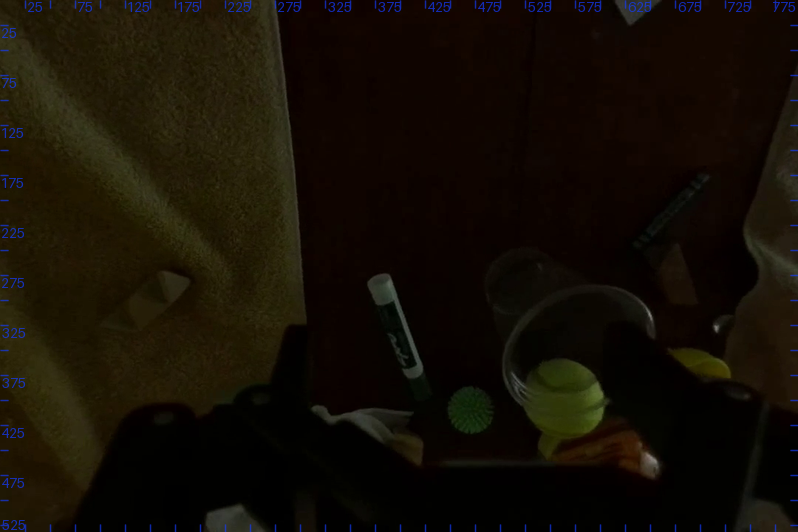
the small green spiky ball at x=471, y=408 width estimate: 0.041 m
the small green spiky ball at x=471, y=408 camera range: 0.458 m
